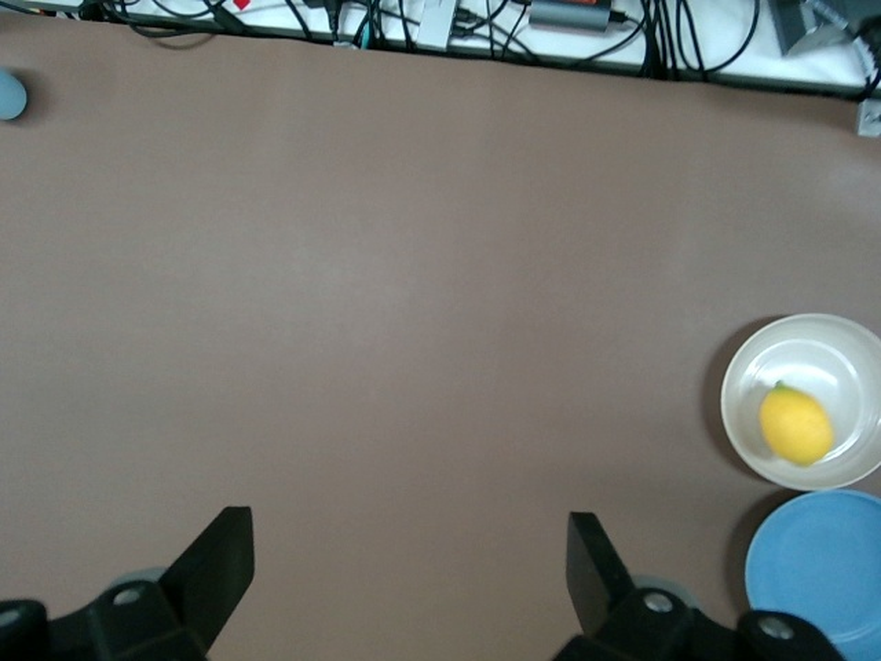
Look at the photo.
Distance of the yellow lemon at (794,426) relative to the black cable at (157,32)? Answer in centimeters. 90.3 centimetres
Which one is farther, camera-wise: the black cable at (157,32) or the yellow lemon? the black cable
